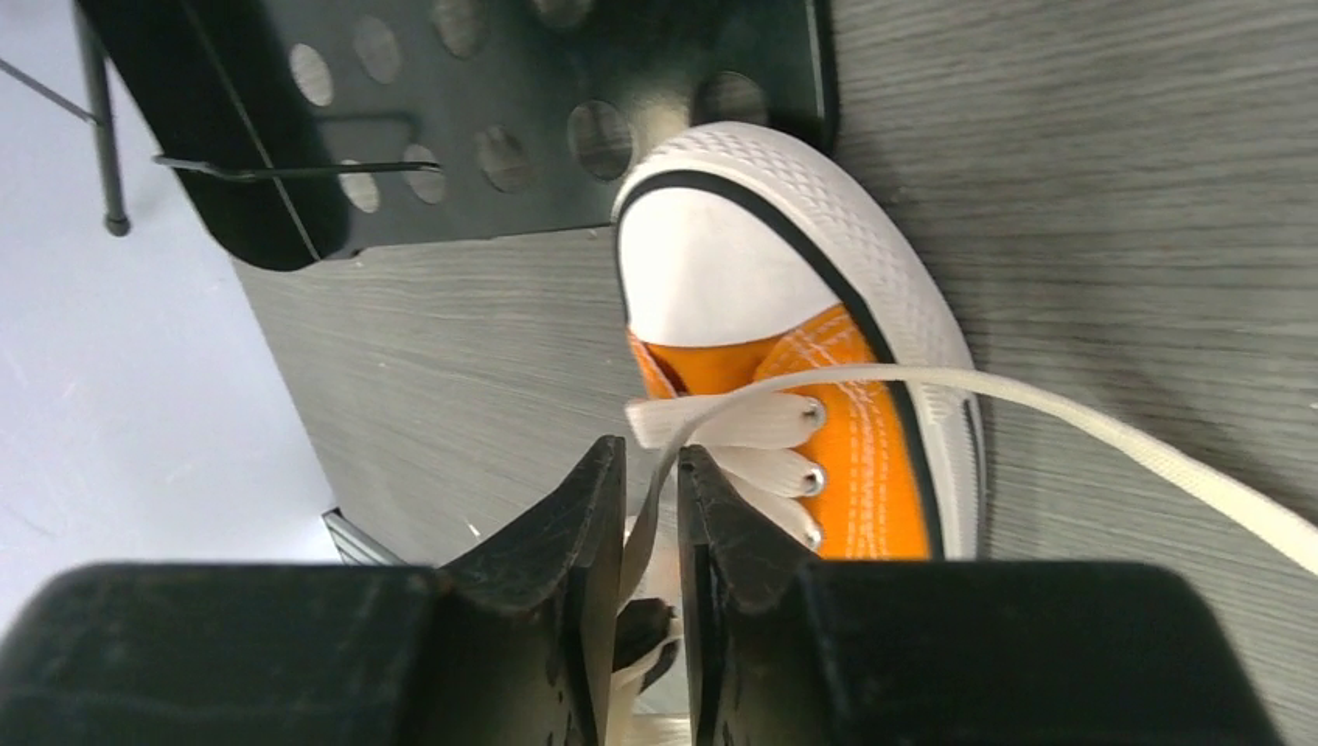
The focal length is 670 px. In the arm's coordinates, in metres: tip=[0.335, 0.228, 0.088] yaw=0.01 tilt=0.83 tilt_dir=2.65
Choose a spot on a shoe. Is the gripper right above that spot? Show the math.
Shoe: pixel (781, 286)
Where the gripper would land: (710, 413)
Error right in the image ≈ 0.008 m
Error up in the image ≈ 0.032 m
Image right, in the arm's axes = (cos(yaw), sin(yaw)) = (cos(0.01), sin(0.01)) = (1.000, 0.010)
Image up, in the arm's axes = (-sin(yaw), cos(yaw)) = (-0.010, 1.000)
Move = error right × image right + error up × image up = 0.008 × (1.000, 0.010) + 0.032 × (-0.010, 1.000) = (0.008, 0.032) m
Target = tip + move = (0.335, 0.228) + (0.008, 0.032) = (0.343, 0.260) m
Distance to move = √(0.008² + 0.032²) = 0.033 m
Lined up (within 0.02 m)? 0.033 ≥ 0.02, so no
